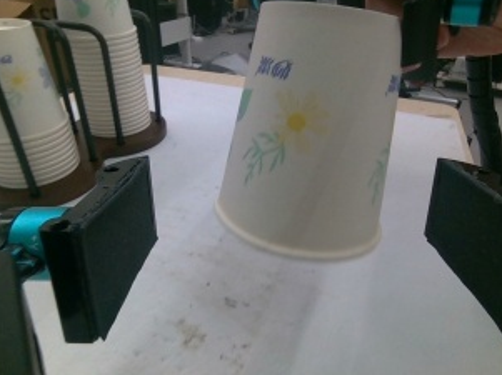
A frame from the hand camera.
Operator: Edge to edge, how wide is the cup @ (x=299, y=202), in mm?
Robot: 53 mm.
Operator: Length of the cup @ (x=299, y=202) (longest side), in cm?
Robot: 7.9 cm.
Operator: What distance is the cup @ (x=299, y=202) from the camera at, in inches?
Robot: 4.7 in.
